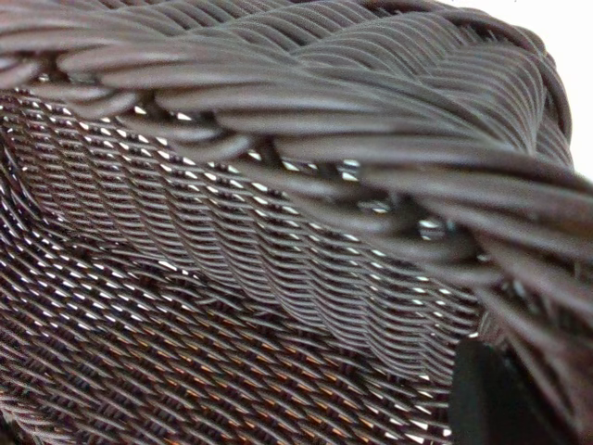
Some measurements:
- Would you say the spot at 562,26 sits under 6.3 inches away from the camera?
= no
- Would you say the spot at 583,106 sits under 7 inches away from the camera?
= no
